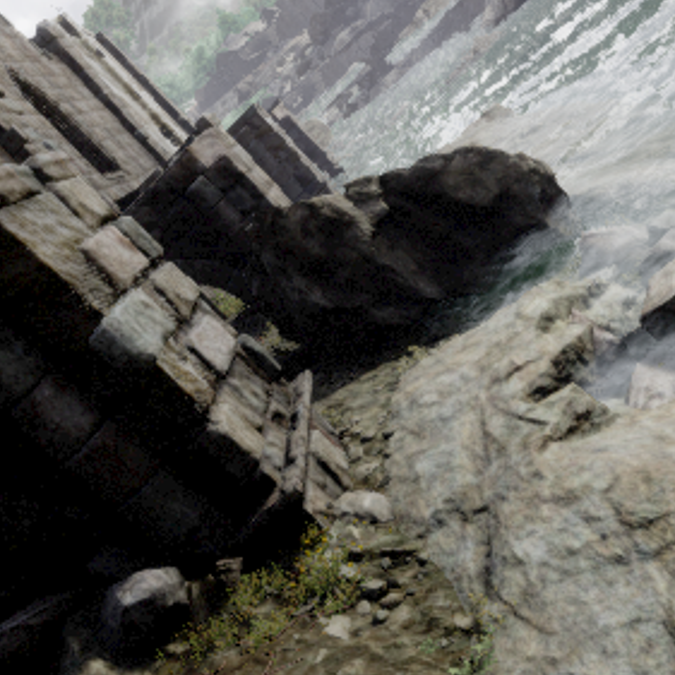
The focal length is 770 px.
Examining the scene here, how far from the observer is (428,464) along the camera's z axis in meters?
6.26

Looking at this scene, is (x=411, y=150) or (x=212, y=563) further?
(x=411, y=150)

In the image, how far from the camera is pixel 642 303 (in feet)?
22.5

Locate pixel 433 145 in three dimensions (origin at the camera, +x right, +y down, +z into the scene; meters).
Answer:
(2.49, -4.89, 20.42)

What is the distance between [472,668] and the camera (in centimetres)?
406

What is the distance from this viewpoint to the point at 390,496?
638 centimetres

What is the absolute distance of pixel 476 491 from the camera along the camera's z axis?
18.2ft

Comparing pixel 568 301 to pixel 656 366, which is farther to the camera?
pixel 568 301

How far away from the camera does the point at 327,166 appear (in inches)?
1250

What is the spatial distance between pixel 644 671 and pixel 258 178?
12399mm

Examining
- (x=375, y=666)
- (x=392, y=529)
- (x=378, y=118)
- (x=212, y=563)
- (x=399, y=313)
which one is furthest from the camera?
(x=378, y=118)

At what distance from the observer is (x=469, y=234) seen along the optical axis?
31.7ft

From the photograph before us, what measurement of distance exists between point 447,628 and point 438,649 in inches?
8.2

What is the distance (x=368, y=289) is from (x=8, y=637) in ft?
19.1

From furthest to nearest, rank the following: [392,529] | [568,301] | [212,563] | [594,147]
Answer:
[594,147] → [568,301] → [392,529] → [212,563]

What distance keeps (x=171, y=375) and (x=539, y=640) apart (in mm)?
2976

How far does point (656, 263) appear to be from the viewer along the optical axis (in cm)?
735

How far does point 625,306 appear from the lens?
22.9 feet

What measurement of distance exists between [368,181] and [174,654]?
6394 millimetres

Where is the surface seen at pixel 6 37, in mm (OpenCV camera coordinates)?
(-8320, -7445, 19949)

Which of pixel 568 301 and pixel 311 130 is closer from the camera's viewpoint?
pixel 568 301

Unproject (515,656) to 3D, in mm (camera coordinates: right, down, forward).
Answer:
(936, 1689, 3919)

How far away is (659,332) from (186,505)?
12.9 ft
